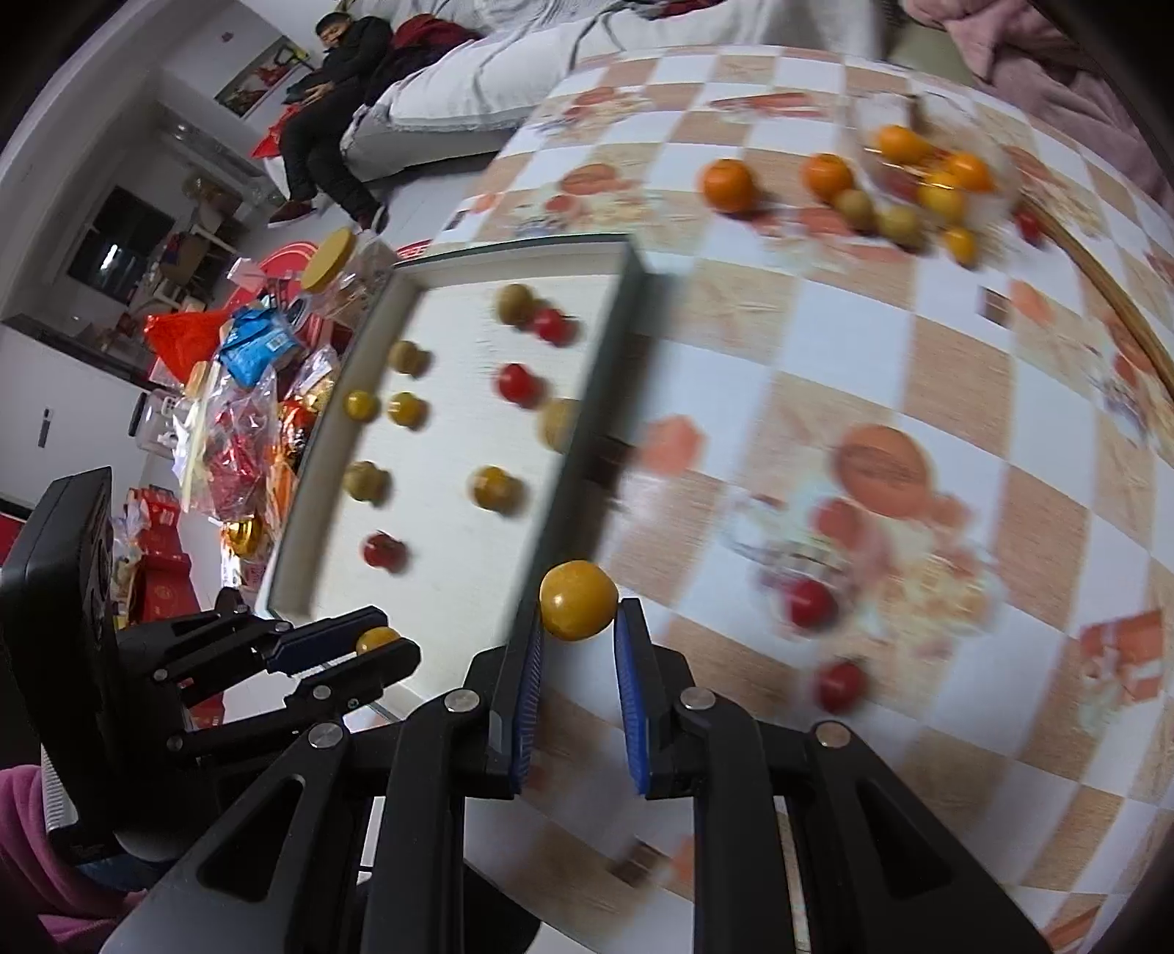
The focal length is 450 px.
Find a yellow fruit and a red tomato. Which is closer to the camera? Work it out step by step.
Yellow fruit: at (577, 594), depth ≈ 11.7 cm
Red tomato: at (515, 382), depth ≈ 24.0 cm
Depths: 11.7 < 24.0
Closer to the camera: yellow fruit
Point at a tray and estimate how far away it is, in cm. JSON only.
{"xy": [475, 571], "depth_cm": 24.2}
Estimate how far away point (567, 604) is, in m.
0.12
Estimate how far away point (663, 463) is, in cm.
21.6
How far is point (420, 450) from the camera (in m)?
0.28
